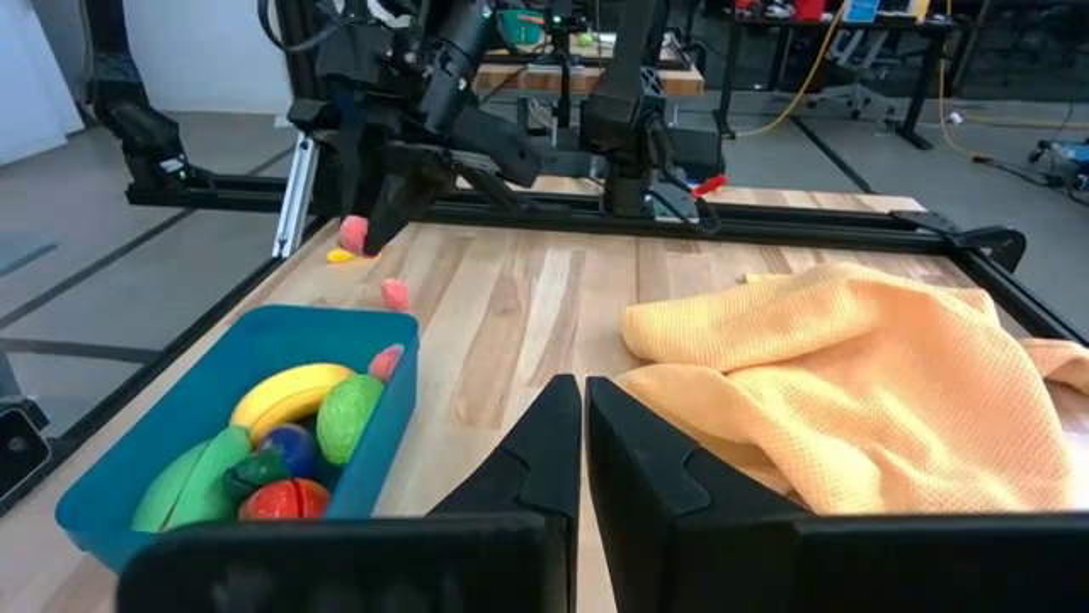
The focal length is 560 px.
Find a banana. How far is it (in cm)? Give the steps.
Location: (285, 399)
Edges: (278, 373), (302, 417)
Size in pixels = √((302 − 278)² + (417 − 373)²) = 50 px
Actual size ≈ 3.3 cm
Distance = focal length × actual size / size in pixels = 560 × 3.3 / 50 = 37.0 cm
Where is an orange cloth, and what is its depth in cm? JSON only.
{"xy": [844, 375], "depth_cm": 40.3}
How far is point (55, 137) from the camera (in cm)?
357.9
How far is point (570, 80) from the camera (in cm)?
152.8
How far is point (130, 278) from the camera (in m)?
2.251
